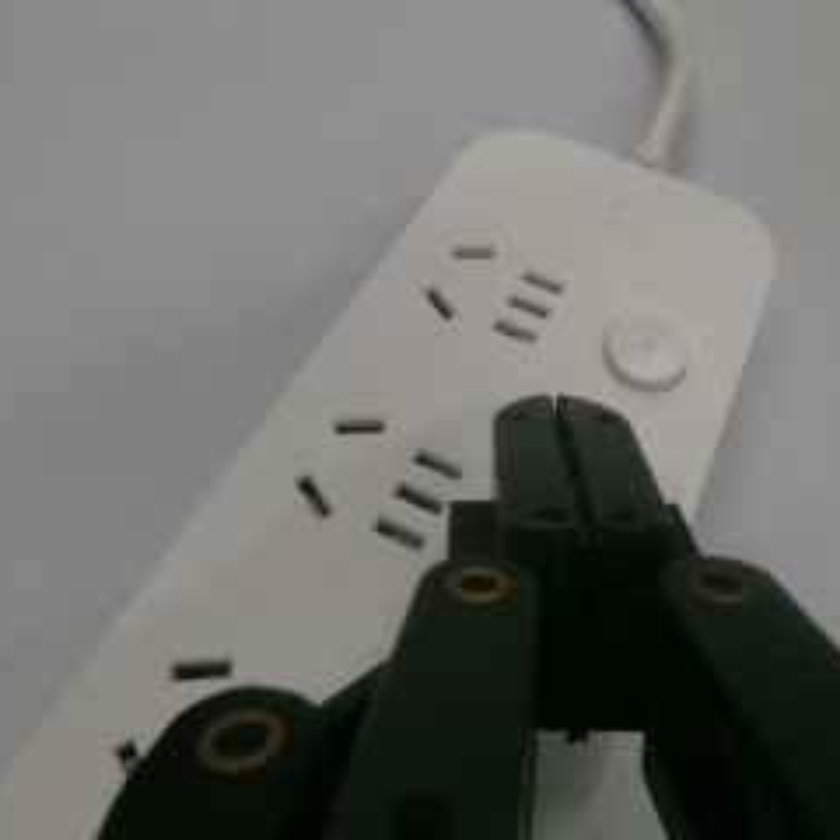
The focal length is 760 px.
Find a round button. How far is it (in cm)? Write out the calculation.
Pixel: (645, 355)
Opposite edges: (607, 353), (687, 353)
Size in pixels = 687 - 607 = 80 px
Real size ~ 1.4 cm
Distance = focal length * real size / size in pixels = 760 * 1.4 / 80 = 13.3 cm
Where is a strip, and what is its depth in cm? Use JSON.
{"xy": [474, 393], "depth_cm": 12.5}
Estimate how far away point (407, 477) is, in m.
0.116
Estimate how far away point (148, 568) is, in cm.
13.8
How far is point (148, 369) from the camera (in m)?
0.160
